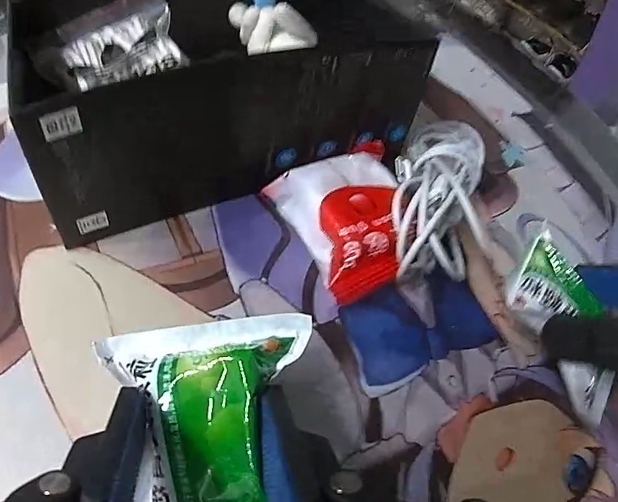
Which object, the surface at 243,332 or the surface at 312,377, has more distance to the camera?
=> The surface at 312,377
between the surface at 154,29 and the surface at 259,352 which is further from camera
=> The surface at 154,29
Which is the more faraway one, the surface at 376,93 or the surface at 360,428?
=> The surface at 376,93
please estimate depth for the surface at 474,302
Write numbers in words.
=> One hundred eighty-eight millimetres
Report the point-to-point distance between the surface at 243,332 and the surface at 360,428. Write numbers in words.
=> Fifty-eight millimetres
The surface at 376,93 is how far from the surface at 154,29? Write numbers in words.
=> One hundred three millimetres
